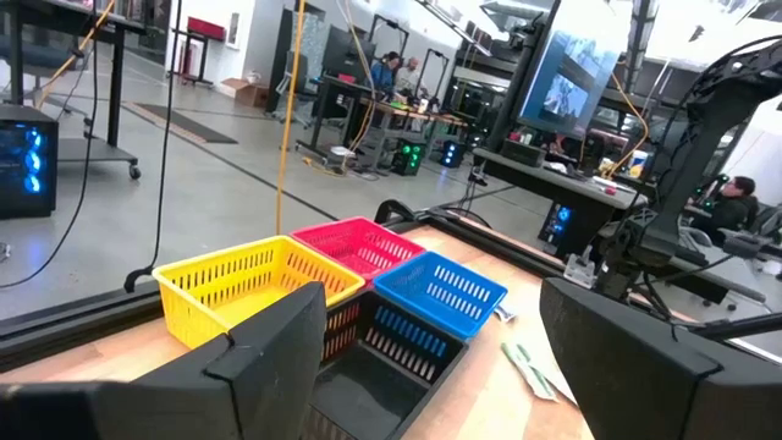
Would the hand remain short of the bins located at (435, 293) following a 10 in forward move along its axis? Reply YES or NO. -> YES
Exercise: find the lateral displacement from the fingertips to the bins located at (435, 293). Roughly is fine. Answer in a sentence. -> Compared with the fingertips, the bins located at (435, 293) sits off to the side by 4 cm right.
